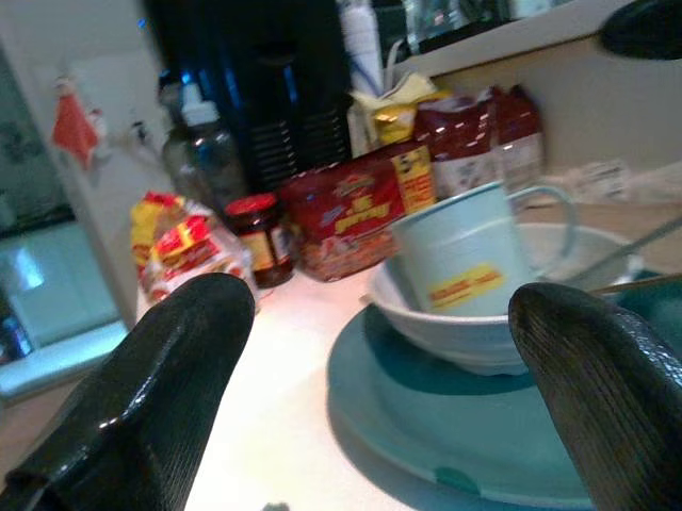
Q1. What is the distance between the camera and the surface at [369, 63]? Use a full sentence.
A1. The depth of the surface at [369, 63] is 71.7 cm.

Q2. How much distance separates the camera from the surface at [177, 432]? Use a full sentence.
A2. From the lens, the surface at [177, 432] is about 6.7 cm away.

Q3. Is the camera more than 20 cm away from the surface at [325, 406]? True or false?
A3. true

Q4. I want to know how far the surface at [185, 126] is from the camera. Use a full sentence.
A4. In this image, the depth of the surface at [185, 126] is roughly 51.3 cm.

